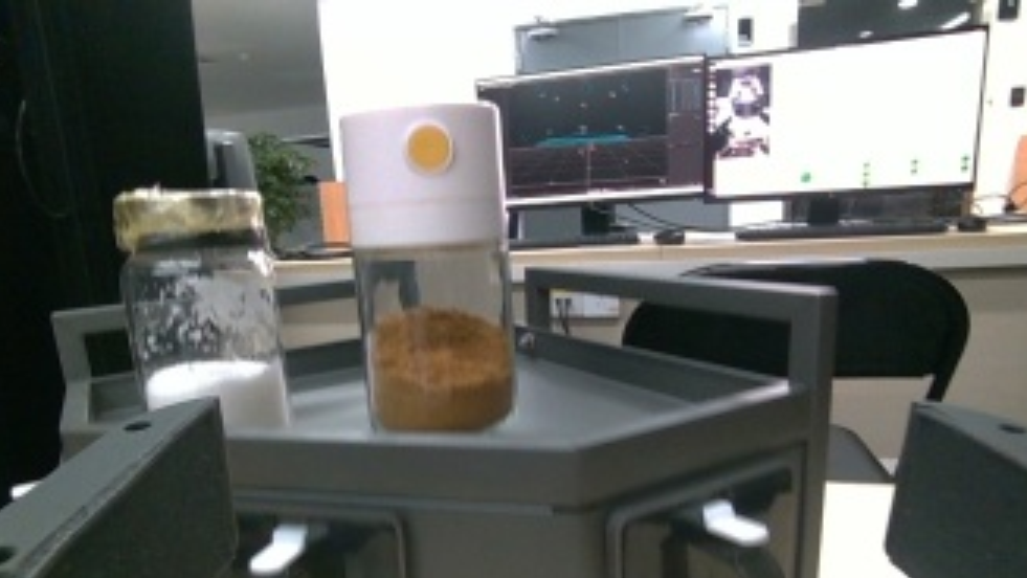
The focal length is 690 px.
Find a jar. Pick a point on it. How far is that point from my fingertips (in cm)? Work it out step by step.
Where the fingertips would meet: at (548, 416), depth ≈ 11.2 cm
Jar: at (199, 271), depth ≈ 24.9 cm
Ahead = object depth - fingertip depth = 24.9 - 11.2 = 13.7 cm
Right of the fingertips ≈ -11.7 cm
Down from the fingertips ≈ -4.5 cm
Total distance = √(ahead² + right² + down²) = √(13.7² + (-11.7)² + (-4.5)²) = 18.6 cm
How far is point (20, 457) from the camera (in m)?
1.432
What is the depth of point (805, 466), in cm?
22.9
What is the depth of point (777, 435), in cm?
22.0
